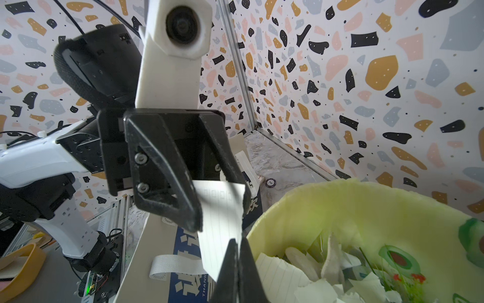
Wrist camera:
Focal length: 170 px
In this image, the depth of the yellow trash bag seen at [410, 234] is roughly one hundred ninety-nine millimetres.
